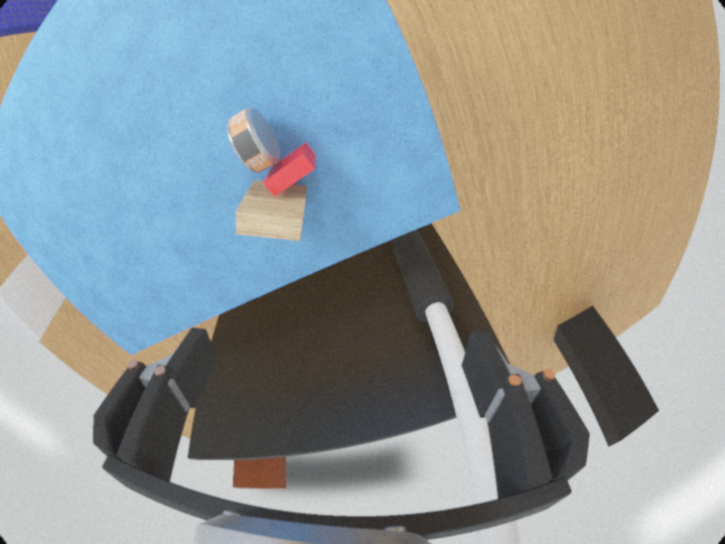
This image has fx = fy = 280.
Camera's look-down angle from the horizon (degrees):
50
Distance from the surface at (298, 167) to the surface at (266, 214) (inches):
3
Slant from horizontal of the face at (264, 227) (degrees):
0
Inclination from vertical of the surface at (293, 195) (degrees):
0
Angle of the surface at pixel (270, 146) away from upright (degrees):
1
